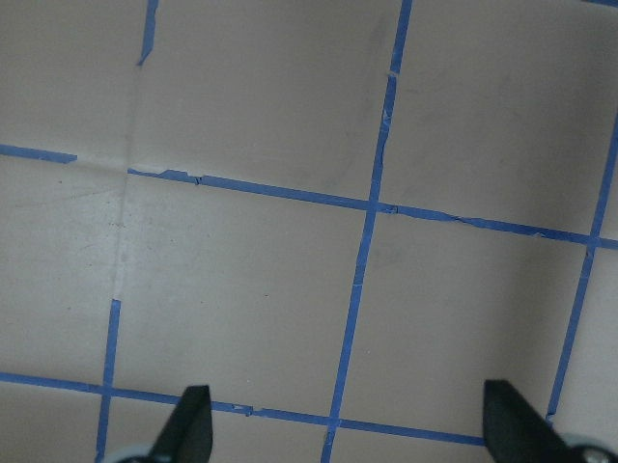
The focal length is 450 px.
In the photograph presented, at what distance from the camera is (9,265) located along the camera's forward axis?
0.463m

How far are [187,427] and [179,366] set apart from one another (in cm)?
38.8

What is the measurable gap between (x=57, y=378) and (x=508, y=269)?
495mm

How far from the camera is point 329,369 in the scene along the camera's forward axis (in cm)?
48.5

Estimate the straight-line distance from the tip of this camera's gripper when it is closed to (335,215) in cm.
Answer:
31.3

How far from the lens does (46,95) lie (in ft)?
1.452

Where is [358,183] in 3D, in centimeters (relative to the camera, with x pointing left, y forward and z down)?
(-4.9, 46.1, -4.9)

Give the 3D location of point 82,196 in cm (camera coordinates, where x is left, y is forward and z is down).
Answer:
(23.2, 45.6, -3.6)

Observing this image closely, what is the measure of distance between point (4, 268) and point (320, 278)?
32.8cm

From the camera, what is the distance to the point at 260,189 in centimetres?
45.9

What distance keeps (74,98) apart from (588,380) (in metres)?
0.618

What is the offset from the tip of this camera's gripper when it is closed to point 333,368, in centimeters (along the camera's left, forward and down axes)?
(-1.3, 32.5, 9.1)

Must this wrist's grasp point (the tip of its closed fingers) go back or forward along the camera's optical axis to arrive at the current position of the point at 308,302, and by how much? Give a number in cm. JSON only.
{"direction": "forward", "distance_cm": 31.5}

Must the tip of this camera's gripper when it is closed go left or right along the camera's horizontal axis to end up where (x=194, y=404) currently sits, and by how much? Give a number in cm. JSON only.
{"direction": "left", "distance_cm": 4.6}

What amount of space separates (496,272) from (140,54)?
425 mm

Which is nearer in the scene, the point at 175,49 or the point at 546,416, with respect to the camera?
the point at 175,49

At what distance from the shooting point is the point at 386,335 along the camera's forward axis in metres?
0.482

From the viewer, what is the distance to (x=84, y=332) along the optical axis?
47.4cm

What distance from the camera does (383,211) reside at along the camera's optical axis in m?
0.465

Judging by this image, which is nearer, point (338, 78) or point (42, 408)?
point (338, 78)

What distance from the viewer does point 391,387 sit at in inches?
19.26

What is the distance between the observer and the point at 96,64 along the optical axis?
440 millimetres

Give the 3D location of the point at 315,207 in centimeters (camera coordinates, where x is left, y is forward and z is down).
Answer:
(-0.4, 46.3, -2.4)

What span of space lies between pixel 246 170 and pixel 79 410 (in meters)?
0.318
